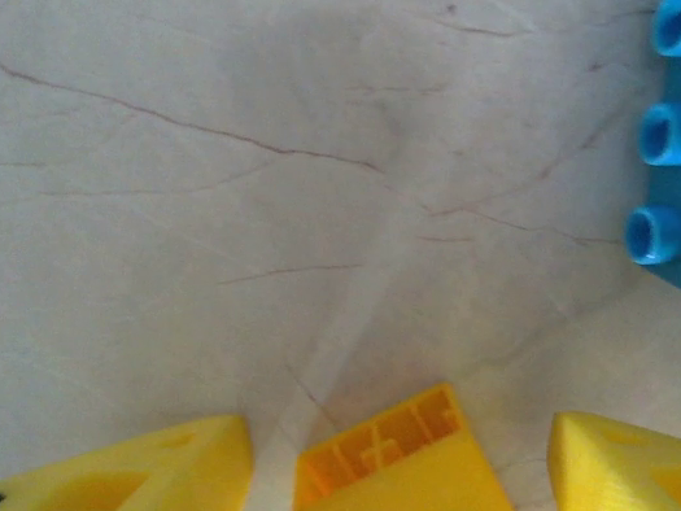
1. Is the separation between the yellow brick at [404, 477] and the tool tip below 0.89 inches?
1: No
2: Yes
2
